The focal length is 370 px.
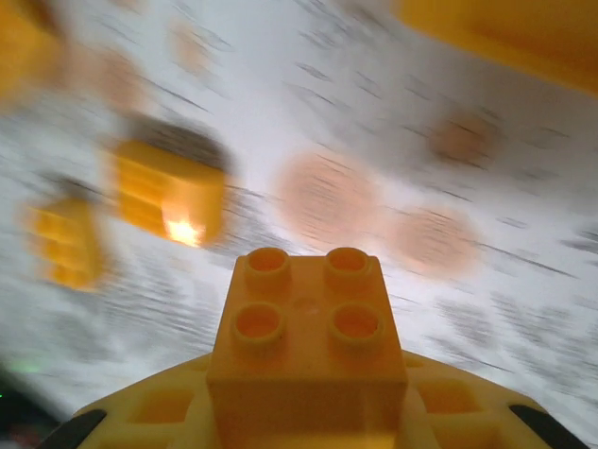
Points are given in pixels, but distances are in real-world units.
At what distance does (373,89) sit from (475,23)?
0.05m

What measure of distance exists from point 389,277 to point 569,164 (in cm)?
6.9

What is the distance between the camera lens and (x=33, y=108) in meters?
0.19

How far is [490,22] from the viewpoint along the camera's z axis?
67mm

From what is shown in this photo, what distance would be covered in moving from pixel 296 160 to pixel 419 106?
0.05m

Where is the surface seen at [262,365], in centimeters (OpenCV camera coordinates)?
(-0.6, 2.4, 6.2)

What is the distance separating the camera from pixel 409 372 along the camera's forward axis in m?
0.07

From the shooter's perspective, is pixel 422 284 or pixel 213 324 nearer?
pixel 422 284

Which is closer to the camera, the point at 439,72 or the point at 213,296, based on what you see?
the point at 439,72

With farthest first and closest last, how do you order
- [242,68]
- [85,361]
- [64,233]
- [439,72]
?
[85,361]
[64,233]
[242,68]
[439,72]

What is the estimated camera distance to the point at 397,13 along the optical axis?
0.11 metres

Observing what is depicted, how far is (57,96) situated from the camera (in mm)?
178

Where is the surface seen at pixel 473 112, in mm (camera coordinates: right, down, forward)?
(52, -33, 109)

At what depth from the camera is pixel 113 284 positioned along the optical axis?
22.5cm

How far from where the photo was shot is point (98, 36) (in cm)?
15.3

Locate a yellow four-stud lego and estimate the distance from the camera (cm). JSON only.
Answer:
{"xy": [308, 339], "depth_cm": 6.6}

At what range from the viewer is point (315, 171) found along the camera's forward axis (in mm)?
138
